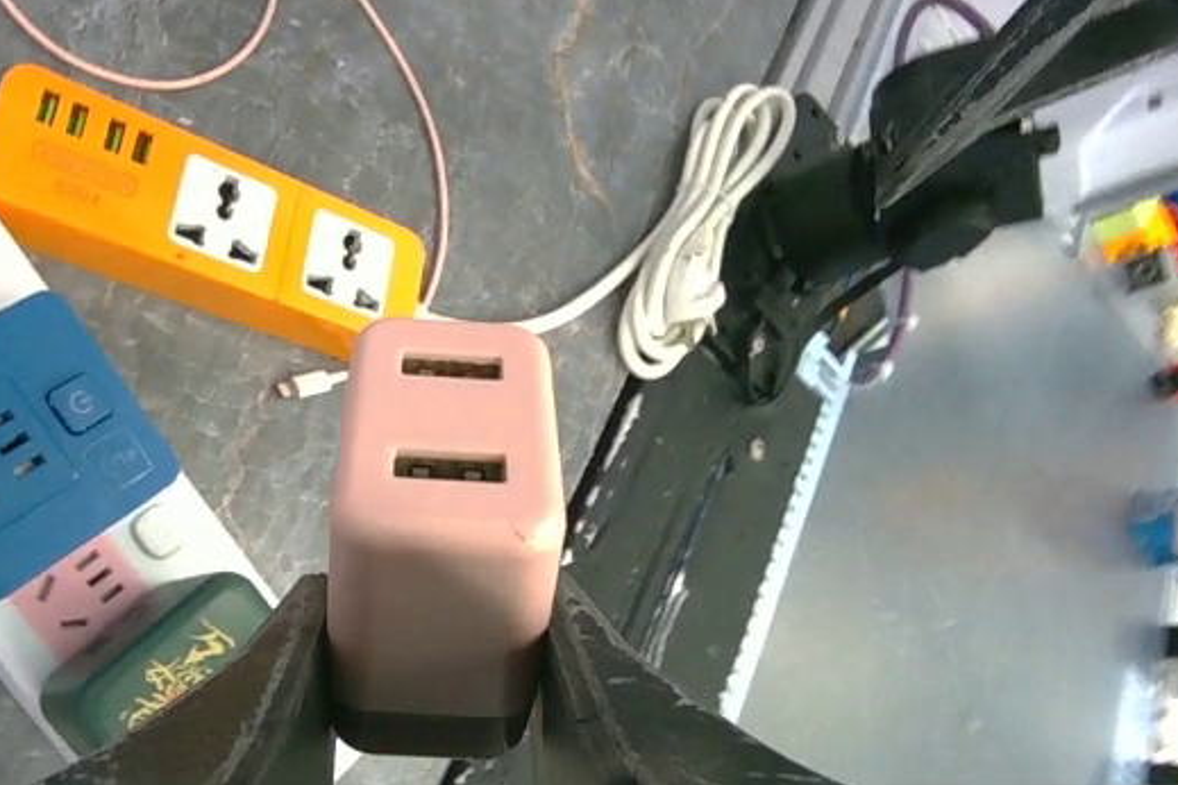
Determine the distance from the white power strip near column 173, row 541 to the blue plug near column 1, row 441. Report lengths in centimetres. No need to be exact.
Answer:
8
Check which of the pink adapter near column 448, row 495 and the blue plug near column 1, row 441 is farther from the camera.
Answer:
blue plug
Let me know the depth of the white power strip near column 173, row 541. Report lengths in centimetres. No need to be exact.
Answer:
31
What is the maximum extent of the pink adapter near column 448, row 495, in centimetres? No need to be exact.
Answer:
6
